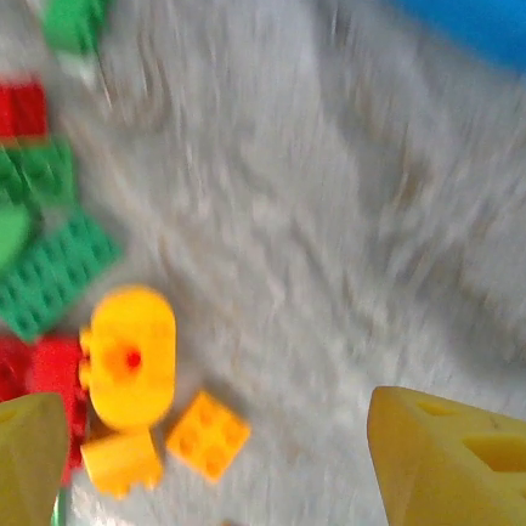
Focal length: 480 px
How far from the camera would you say the small orange brick is? About 9 inches.
